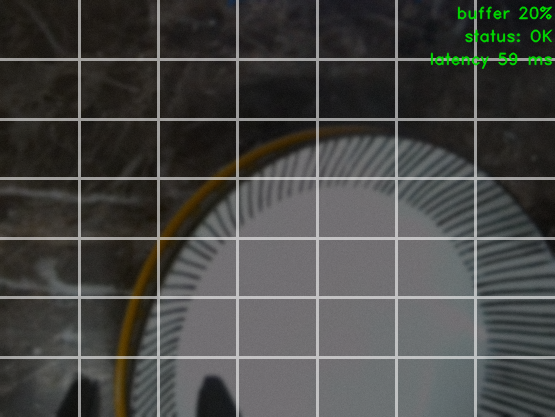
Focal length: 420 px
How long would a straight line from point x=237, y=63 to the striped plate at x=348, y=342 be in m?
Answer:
0.143 meters
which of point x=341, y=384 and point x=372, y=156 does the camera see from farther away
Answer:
Point x=341, y=384
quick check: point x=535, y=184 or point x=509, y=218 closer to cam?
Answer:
Point x=509, y=218
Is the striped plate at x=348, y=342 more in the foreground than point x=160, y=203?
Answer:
No
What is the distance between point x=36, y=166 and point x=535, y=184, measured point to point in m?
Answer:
0.277 meters
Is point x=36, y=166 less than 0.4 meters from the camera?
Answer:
Yes
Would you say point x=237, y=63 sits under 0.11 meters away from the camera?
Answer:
No
